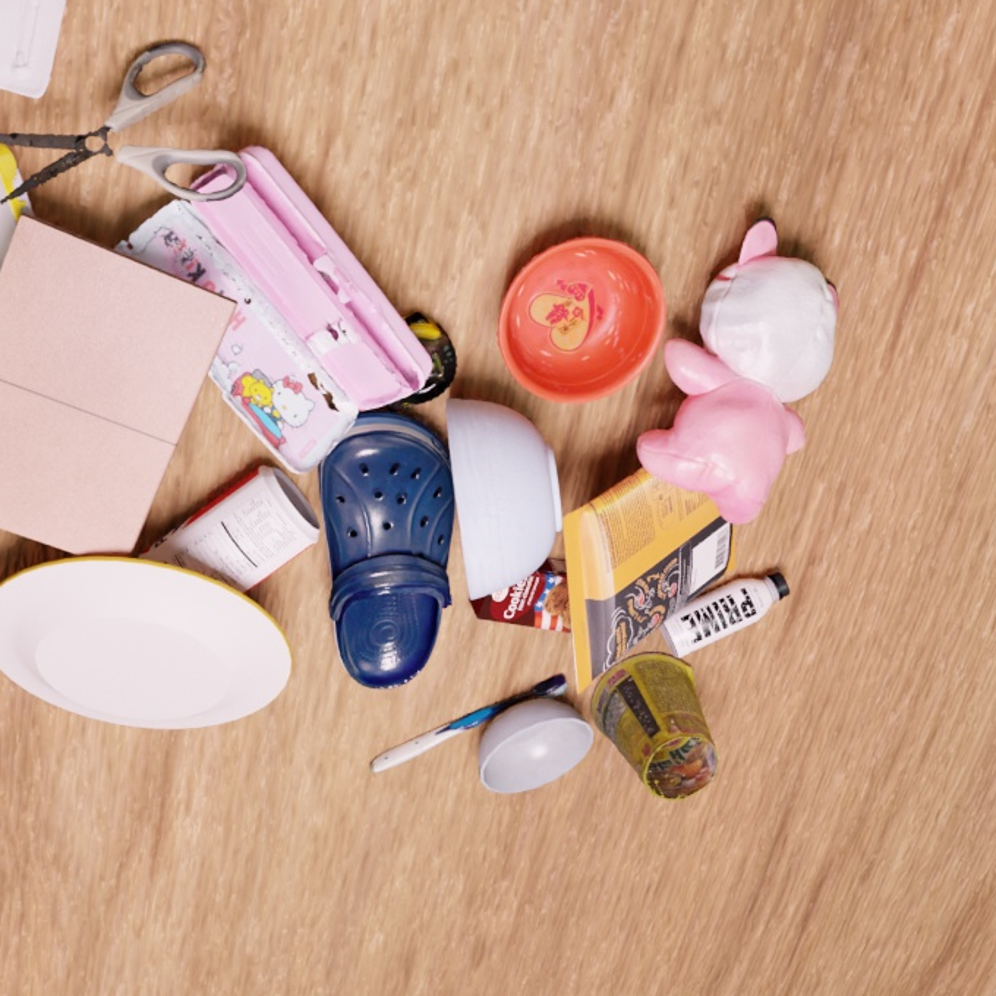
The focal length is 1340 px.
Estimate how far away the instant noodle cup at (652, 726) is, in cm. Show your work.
Opposite edges: (630, 657), (673, 799)
Physical size parallel to the image plane ≈ 13.0 cm
Size in pixels = √((673 - 630)² + (799 - 657)²) = 148 px
Distance from the camera = focal length × physical size / size in pixels = 1340 × 13.0 / 148 = 117.7 cm
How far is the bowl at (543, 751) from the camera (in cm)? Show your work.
Opposite edges: (478, 746), (592, 745)
Physical size parallel to the image plane ≈ 9.9 cm
Size in pixels = √((592 - 478)² + (746 - 745)²) = 114 px
Distance from the camera = focal length × physical size / size in pixels = 1340 × 9.9 / 114 = 116.4 cm
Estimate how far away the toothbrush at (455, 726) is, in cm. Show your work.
Opposite edges: (370, 768), (566, 681)
Physical size parallel to the image plane ≈ 18.9 cm
Size in pixels = √((566 - 370)² + (768 - 681)²) = 214 px
Distance from the camera = focal length × physical size / size in pixels = 1340 × 18.9 / 214 = 118.3 cm
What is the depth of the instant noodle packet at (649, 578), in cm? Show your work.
Opposite edges: (575, 661), (732, 528)
Physical size parallel to the image plane ≈ 16.5 cm
Size in pixels = √((732 - 575)² + (661 - 528)²) = 206 px
Distance from the camera = focal length × physical size / size in pixels = 1340 × 16.5 / 206 = 107.3 cm
